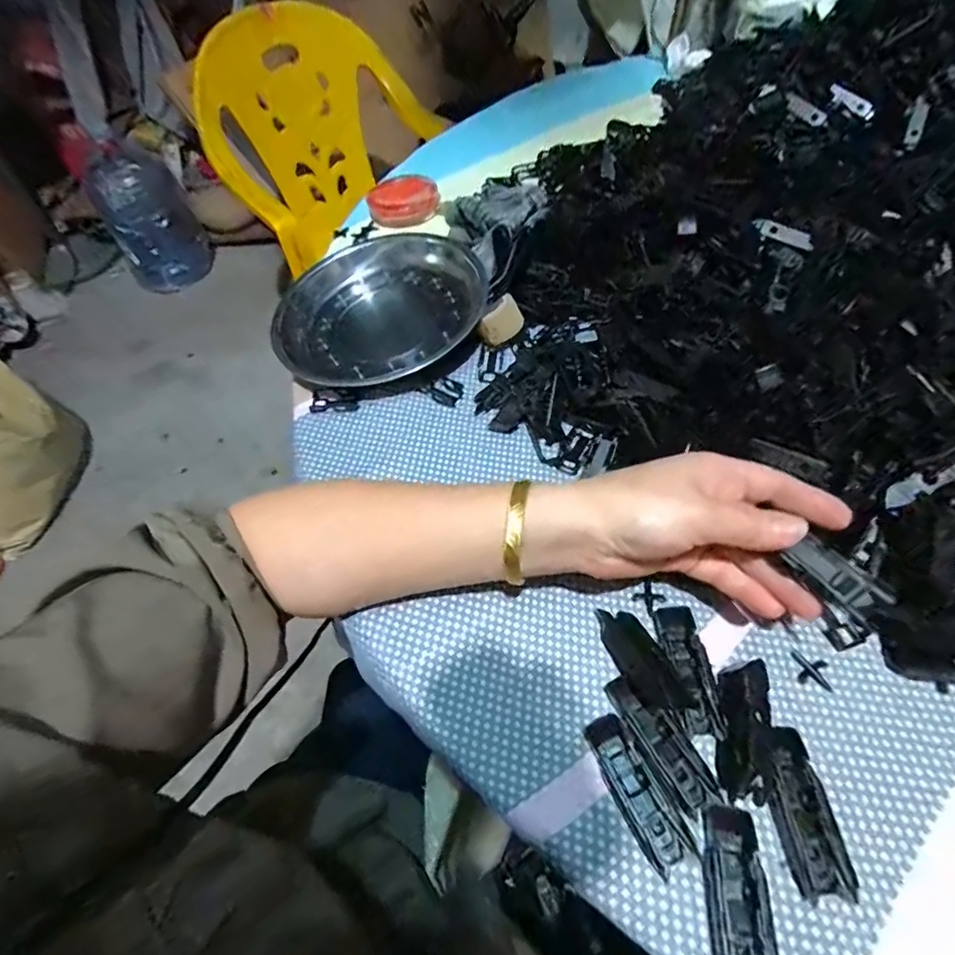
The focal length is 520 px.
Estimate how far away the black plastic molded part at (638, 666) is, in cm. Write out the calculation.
Edge pixels: (605, 611), (666, 709)
Real size ≈ 6.4 cm
Size in the image = √((666 − 605)² + (709 − 611)²) = 115 px
Depth = focal length × real size ÷ size in the image = 520 × 6.4 ÷ 115 = 28.9 cm
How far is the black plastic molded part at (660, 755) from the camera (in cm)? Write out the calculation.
Edge pixels: (618, 677), (707, 806)
Real size ≈ 7.9 cm
Size in the image = √((707 − 618)² + (806 − 677)²) = 157 px
Depth = focal length × real size ÷ size in the image = 520 × 7.9 ÷ 157 = 26.2 cm
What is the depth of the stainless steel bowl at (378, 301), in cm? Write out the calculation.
Edge pixels: (274, 352), (483, 265)
Real size ≈ 19.7 cm
Size in the image = √((483 − 274)² + (352 − 265)²) = 226 px
Depth = focal length × real size ÷ size in the image = 520 × 19.7 ÷ 226 = 45.3 cm
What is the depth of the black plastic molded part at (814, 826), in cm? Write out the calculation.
Edge pixels: (771, 726), (832, 895)
Real size ≈ 8.2 cm
Size in the image = √((832 − 771)² + (895 − 726)²) = 180 px
Depth = focal length × real size ÷ size in the image = 520 × 8.2 ÷ 180 = 23.7 cm
